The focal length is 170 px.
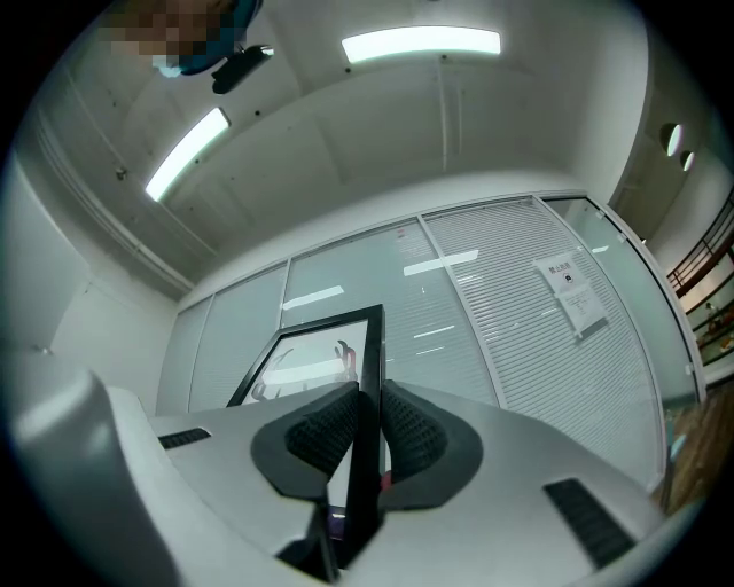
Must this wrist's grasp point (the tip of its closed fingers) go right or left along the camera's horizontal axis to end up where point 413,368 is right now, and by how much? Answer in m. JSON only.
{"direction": "right", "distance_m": 0.206}

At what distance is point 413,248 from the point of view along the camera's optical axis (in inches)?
44.80

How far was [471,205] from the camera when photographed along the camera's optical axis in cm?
120.9

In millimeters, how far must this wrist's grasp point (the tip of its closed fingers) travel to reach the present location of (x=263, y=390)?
97

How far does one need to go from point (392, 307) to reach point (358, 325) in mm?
802

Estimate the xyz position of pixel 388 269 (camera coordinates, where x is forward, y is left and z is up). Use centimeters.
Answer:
(109.6, -11.4, 15.6)

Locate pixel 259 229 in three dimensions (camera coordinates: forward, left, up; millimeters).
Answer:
(2009, 1474, 863)

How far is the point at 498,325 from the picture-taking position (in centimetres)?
73.4

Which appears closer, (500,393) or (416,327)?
(500,393)

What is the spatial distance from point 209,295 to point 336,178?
2.143 meters

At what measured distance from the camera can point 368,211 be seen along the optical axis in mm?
1509

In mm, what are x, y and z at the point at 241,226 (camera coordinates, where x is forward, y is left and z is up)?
(2216, 1988, 1051)

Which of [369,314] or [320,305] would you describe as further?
[320,305]

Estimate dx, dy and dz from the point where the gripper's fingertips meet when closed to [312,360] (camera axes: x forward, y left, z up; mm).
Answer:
(35, 43, -5)

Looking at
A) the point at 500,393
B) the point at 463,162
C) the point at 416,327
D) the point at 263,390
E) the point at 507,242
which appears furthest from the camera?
the point at 463,162

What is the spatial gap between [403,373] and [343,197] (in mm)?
1839

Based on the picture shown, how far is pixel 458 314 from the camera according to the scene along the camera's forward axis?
32.43 inches

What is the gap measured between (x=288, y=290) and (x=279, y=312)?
18.7 centimetres

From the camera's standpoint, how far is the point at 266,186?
1.921 m

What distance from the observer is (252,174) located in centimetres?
176.9

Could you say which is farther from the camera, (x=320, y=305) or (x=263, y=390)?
(x=320, y=305)

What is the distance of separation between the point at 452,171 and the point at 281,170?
6.841ft

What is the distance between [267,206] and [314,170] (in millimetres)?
856

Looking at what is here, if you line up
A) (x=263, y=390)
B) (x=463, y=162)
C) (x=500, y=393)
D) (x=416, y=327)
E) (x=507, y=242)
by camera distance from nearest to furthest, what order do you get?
1. (x=263, y=390)
2. (x=500, y=393)
3. (x=416, y=327)
4. (x=507, y=242)
5. (x=463, y=162)

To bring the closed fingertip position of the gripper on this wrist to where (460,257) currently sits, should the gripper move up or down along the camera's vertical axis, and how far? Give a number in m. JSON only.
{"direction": "up", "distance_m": 0.284}

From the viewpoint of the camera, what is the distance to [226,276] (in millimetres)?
1664

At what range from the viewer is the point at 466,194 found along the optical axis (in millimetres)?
1315
